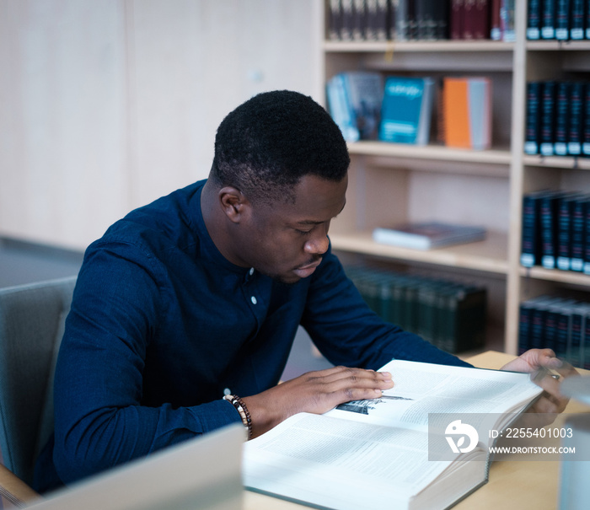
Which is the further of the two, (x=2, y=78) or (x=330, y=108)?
(x=2, y=78)

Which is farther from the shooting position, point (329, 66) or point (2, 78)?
point (2, 78)

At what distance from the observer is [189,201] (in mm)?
1245

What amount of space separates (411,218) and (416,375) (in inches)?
93.1

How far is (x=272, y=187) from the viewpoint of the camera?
1075 mm

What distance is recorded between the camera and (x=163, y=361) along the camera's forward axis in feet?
3.83

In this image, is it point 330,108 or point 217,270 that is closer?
point 217,270

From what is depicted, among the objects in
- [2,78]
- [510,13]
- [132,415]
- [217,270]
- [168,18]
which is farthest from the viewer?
[2,78]

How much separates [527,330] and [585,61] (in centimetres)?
101

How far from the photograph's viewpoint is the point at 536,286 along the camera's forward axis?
273cm

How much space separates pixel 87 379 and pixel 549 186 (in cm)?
221

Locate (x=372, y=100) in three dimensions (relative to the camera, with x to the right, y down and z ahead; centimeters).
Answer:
(32, -64, 304)

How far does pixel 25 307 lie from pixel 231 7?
278cm

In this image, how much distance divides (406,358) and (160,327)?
437 mm

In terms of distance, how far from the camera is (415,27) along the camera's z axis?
279 cm

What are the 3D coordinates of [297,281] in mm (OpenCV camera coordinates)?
(3, 42, 1161)

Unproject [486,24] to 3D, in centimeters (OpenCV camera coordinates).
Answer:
(69, -83, 264)

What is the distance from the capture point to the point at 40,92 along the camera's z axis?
4.67 metres

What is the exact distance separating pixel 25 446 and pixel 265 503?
1.84 feet

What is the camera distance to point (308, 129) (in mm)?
1074

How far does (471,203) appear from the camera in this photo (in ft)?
10.4

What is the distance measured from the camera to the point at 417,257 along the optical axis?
2.87 meters

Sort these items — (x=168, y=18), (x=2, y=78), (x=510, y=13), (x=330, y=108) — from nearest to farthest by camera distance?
(x=510, y=13) < (x=330, y=108) < (x=168, y=18) < (x=2, y=78)
